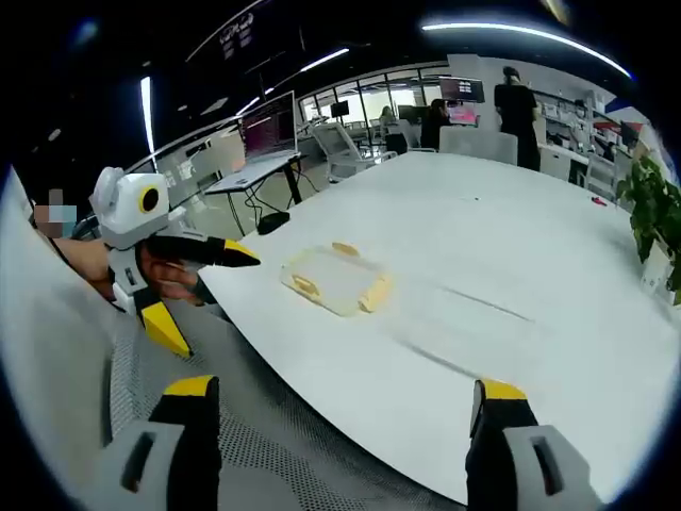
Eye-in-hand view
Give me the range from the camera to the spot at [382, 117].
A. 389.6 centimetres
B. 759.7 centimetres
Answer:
A. 389.6 centimetres
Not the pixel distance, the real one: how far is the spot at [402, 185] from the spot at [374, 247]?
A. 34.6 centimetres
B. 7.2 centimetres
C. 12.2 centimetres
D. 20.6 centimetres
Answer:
A. 34.6 centimetres
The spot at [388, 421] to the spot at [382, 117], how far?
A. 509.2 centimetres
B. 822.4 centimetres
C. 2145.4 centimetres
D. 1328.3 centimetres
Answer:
A. 509.2 centimetres
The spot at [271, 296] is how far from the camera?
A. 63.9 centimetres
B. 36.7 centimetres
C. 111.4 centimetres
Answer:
B. 36.7 centimetres
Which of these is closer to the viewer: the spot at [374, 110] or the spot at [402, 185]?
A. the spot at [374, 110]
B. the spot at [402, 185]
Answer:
B. the spot at [402, 185]
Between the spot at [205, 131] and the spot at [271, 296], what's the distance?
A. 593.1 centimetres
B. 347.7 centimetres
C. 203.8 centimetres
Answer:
A. 593.1 centimetres
